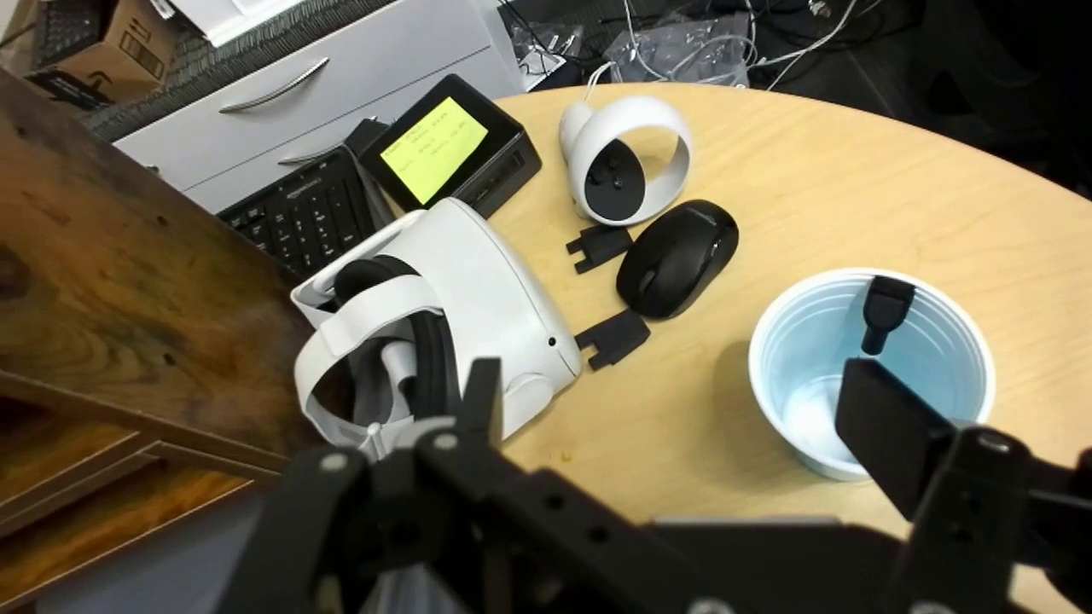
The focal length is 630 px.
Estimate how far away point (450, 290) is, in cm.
39.7
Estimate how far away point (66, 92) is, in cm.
108.8
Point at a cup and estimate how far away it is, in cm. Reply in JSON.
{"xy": [809, 331], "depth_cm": 33.0}
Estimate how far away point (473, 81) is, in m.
1.224
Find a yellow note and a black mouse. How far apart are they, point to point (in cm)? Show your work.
Yellow note: pixel (433, 147), depth: about 51.2 cm
Black mouse: pixel (684, 248), depth: about 42.5 cm
Offset in the image plane: about 20.7 cm
Depth offset = 51.2 - 42.5 = 8.7 cm
Distance = sqrt(offset in the image plane^2 + depth offset^2) = sqrt(20.7^2 + 8.7^2) = 22.5 cm
